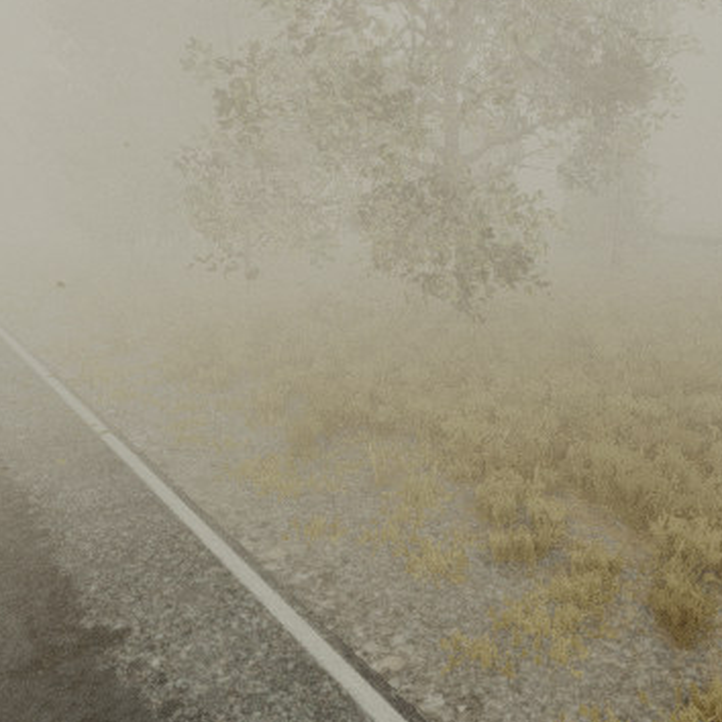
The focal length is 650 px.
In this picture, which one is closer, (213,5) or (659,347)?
(659,347)

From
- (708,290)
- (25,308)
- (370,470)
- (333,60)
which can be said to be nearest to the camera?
(370,470)

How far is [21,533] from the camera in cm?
725

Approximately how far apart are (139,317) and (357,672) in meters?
14.4

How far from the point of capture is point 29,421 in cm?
1050

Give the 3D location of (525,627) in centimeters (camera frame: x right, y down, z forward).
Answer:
(141, 223, 546)

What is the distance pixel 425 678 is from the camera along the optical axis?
5.09 m

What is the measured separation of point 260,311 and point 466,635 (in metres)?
12.6

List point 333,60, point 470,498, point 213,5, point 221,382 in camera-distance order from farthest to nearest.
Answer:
point 213,5, point 221,382, point 333,60, point 470,498

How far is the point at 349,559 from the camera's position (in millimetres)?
6728

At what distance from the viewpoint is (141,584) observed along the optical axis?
6.27 meters

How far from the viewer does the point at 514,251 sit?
478 inches

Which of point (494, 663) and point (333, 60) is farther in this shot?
point (333, 60)

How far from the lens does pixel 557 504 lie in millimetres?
6924

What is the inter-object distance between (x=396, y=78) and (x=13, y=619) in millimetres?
15157

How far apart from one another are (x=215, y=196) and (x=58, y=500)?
850 centimetres

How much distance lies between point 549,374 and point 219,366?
20.3 ft

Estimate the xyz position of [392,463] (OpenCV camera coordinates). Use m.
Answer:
(0.47, 1.36, 8.79)

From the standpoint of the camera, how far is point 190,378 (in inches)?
508

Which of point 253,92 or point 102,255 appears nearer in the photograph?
point 253,92

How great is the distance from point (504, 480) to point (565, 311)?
10.00 m

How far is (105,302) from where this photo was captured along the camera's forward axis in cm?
1977

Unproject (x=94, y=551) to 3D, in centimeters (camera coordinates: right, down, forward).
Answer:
(-249, 181, 684)
